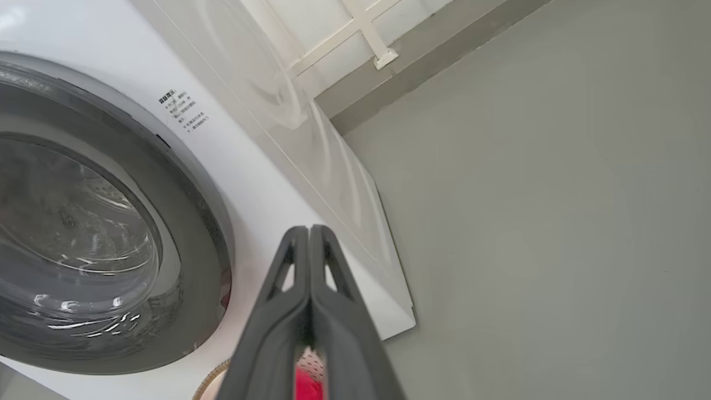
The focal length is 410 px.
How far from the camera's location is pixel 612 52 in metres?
0.892

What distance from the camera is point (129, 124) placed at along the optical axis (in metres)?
0.377

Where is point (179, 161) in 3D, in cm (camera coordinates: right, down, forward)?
(-18.7, -4.0, 41.1)

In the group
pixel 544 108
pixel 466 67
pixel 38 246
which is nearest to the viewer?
pixel 38 246

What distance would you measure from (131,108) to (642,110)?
78.8cm

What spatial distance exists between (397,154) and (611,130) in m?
0.469

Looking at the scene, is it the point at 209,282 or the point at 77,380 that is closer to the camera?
the point at 209,282

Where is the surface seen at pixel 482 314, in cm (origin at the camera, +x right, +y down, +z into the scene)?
(18.4, 16.9, 62.5)

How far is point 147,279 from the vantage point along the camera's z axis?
53.7 centimetres

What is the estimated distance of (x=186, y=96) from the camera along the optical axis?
1.308 ft

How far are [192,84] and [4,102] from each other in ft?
0.613

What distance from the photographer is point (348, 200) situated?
68.2 cm

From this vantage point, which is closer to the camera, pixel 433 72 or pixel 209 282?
pixel 209 282

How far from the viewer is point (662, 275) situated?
0.531 meters

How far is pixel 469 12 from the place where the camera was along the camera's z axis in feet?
4.120

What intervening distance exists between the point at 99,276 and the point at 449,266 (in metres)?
0.567

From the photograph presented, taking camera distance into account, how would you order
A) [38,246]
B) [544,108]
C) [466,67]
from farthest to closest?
[466,67]
[544,108]
[38,246]

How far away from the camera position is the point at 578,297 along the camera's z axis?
56.8cm

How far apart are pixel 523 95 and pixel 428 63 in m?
0.369

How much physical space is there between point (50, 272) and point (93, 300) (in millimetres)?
79

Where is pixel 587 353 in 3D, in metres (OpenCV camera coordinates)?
(0.271, 0.181, 0.512)

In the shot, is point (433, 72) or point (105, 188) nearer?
point (105, 188)

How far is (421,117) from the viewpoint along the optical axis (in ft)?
3.812
